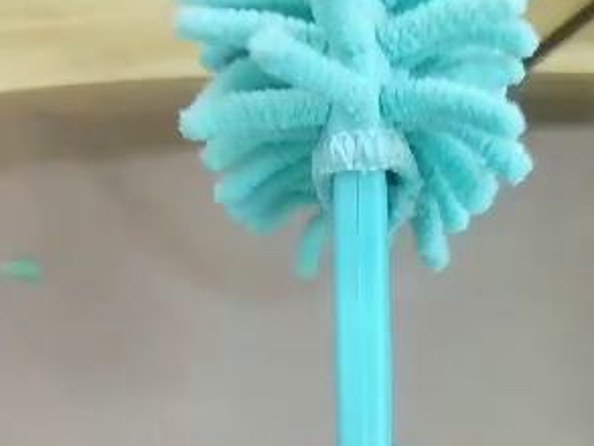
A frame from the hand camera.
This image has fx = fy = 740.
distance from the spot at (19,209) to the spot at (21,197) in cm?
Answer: About 1.0 cm apart.
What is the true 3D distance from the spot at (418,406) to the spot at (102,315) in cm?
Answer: Best guess: 26.6 cm.
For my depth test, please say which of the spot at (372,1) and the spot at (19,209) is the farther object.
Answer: The spot at (19,209) sits farther back.
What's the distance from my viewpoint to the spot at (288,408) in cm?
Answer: 55.3 cm.
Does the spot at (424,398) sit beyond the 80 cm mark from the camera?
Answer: no
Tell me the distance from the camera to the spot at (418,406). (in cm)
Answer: Maybe 58.9 cm.
